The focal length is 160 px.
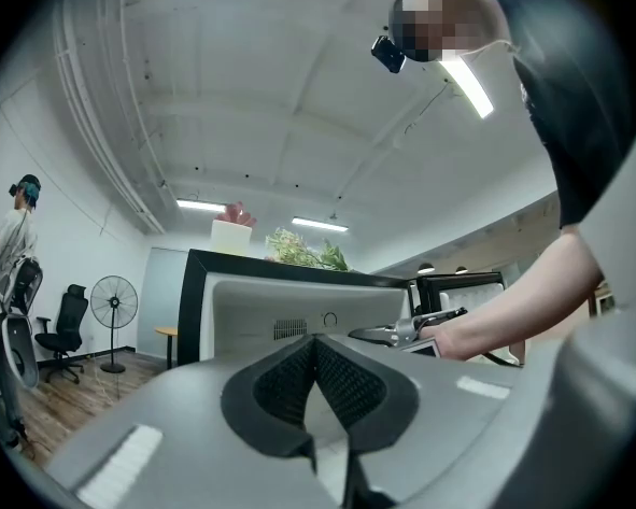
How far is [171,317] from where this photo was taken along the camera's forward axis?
2.71 m

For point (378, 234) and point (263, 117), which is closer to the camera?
point (263, 117)

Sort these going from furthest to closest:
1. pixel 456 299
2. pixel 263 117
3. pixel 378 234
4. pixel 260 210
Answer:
1. pixel 378 234
2. pixel 260 210
3. pixel 263 117
4. pixel 456 299

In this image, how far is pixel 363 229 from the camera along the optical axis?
16.965ft

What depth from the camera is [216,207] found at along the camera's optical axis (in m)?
2.68

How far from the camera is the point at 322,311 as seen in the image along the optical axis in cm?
44.8

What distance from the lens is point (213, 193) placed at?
3355mm

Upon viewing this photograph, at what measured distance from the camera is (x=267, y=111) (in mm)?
2003

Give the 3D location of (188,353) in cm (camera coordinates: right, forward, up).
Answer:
(-12.1, 11.4, -9.2)

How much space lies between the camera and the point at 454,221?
9.489 feet

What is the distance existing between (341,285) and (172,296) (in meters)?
4.33

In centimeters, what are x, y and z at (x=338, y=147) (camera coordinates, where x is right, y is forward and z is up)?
(37.8, 272.2, 199.6)

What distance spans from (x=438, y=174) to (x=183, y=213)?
6.29m

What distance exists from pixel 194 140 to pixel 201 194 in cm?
140.4

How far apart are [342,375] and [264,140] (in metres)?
3.33

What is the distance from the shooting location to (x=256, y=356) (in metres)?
0.07

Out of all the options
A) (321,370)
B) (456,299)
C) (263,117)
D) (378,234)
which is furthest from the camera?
(378,234)

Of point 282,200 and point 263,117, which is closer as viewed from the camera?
point 263,117

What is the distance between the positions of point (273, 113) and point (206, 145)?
1427 millimetres

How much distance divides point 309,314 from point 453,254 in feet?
16.17

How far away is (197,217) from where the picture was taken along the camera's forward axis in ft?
12.37

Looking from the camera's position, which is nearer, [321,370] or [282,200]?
[321,370]

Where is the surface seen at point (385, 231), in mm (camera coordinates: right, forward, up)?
(2008, 4589, 678)
